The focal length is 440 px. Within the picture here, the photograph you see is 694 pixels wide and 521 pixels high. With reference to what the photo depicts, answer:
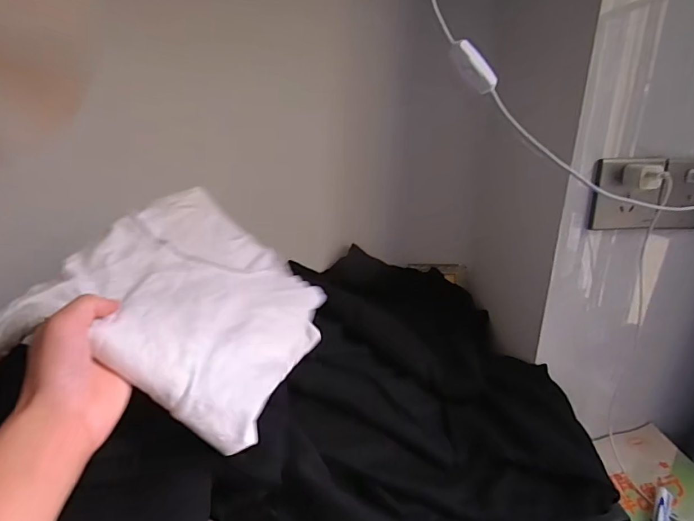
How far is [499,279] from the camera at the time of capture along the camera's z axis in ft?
2.27

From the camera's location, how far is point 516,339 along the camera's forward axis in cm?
64.4

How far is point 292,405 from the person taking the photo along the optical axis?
478mm

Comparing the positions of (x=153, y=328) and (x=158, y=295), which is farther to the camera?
(x=158, y=295)

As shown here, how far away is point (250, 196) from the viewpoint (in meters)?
0.75

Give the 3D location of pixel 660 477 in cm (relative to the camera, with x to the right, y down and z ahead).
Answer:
(41.8, 29.0, 58.7)

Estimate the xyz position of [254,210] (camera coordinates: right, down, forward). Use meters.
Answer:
(-0.158, -0.086, 0.754)

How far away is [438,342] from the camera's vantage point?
647 millimetres

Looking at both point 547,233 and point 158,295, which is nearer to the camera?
point 158,295

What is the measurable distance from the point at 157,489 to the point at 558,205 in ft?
1.78

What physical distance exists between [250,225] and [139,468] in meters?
0.44

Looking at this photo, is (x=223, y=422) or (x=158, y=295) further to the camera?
(x=158, y=295)

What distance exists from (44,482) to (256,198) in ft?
1.78

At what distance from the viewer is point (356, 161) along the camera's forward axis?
75.9 centimetres

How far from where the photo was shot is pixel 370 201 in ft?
2.62

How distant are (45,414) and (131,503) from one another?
0.15 metres

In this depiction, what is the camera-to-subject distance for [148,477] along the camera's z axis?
1.298 feet

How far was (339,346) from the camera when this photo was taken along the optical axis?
0.56 metres

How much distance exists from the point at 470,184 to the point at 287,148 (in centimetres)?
31.1

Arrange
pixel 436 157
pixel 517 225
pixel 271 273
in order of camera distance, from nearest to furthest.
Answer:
pixel 271 273, pixel 517 225, pixel 436 157

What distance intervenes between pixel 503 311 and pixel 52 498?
0.59 meters

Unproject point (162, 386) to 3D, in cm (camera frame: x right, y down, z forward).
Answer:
(-14.7, 10.0, 35.1)

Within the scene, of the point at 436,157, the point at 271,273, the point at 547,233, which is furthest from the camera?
the point at 436,157
